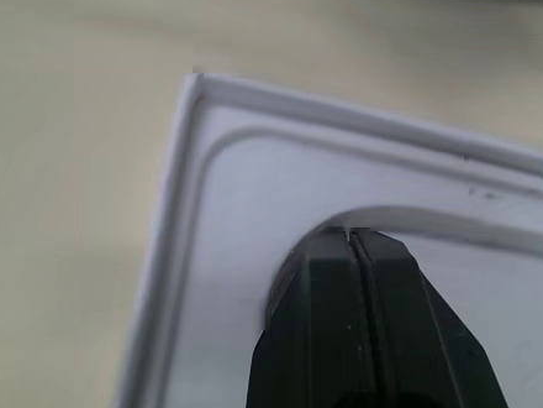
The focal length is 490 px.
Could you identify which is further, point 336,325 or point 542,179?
point 542,179

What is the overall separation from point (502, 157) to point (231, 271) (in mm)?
69

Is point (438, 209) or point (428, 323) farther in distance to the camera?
point (438, 209)

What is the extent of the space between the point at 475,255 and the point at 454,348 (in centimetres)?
5.1

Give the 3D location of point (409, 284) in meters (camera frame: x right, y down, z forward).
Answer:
(0.020, 0.012, 0.070)

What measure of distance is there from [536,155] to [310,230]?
0.191ft

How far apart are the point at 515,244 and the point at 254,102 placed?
6.7cm

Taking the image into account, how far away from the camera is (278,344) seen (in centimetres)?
6.5

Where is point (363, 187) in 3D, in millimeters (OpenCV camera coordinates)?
(20, -4, 106)

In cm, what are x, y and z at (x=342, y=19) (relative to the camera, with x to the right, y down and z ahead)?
(2.1, -5.4, 14.1)

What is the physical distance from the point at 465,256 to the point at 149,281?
68mm

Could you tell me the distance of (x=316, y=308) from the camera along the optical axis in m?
0.066

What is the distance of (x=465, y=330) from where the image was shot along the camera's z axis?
0.210 feet

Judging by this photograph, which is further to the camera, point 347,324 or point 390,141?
point 390,141

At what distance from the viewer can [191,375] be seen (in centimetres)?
8.5

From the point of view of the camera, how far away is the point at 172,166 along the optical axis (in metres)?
0.100

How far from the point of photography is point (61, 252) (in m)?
0.098

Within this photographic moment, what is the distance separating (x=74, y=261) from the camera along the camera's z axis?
9.7 cm

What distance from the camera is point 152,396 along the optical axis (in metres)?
0.083

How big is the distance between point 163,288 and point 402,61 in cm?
9.2

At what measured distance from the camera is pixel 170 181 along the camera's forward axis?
9.9 centimetres
